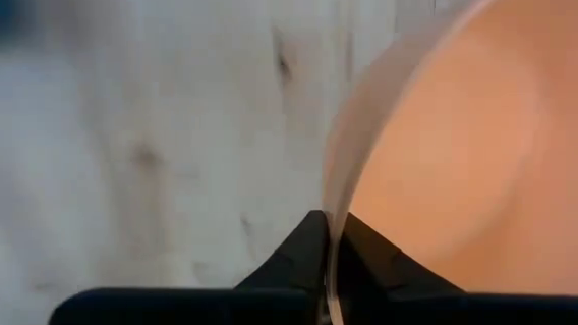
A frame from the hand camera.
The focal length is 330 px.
**Question:** Does the spot at pixel 92,226 or the spot at pixel 10,98 sit farther from the camera? Reply in plain English.
**Answer:** The spot at pixel 92,226 is the more distant one.

**Question:** What's the camera depth reading for the spot at pixel 321,219? Reply in plain English.
**Answer:** 9.4 cm or so.

**Question:** Compute the depth of the spot at pixel 471,34 in camera coordinates. Reply in plain English.
**Answer:** Close to 12.0 cm.

**Question:** the depth at the spot at pixel 146,251? Reply in plain English.
**Answer:** The depth is 25.8 cm.

**Question:** Measure the spot at pixel 376,45 to the spot at pixel 92,226, straight line. Reply in plain English.
**Answer:** Somewhere around 24.9 cm.

**Question:** Given the spot at pixel 376,45 and the spot at pixel 51,60, return the one closer to the camera. Reply in plain English.
**Answer:** Should be the spot at pixel 51,60.

